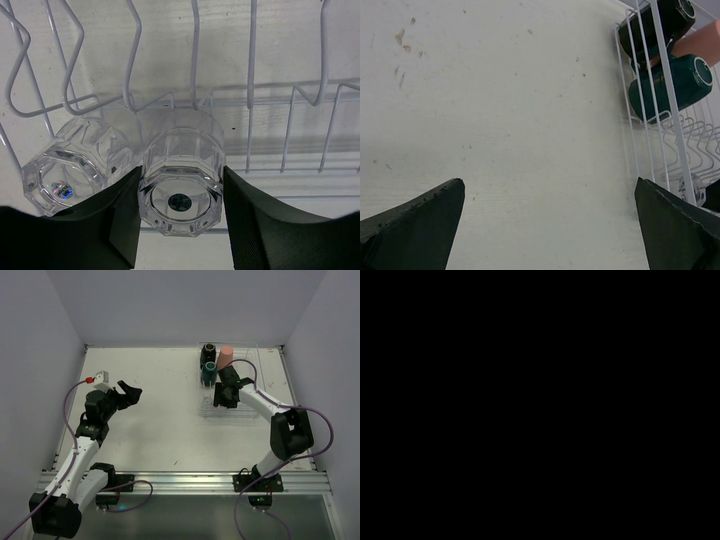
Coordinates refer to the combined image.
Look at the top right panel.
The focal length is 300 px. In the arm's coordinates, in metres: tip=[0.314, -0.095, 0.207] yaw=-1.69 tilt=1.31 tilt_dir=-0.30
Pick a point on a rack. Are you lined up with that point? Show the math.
Rack: at (682, 154)
Going straight down, the gripper lands at: (440, 239)
Error right in the image ≈ 0.257 m
Error up in the image ≈ 0.112 m
Image right, in the arm's axes = (cos(yaw), sin(yaw)) = (cos(-1.69), sin(-1.69)) = (-0.119, -0.993)
Image up, in the arm's axes = (-sin(yaw), cos(yaw)) = (0.993, -0.119)
Move = error right * image right + error up * image up = 0.257 * (-0.119, -0.993) + 0.112 * (0.993, -0.119) = (0.081, -0.269) m
New position = tip + move = (0.314, -0.095) + (0.081, -0.269) = (0.395, -0.364) m
Distance to move = sqrt(0.081^2 + (-0.269)^2) = 0.281 m
Lined up (within 0.02 m)? 0.281 >= 0.02, so no
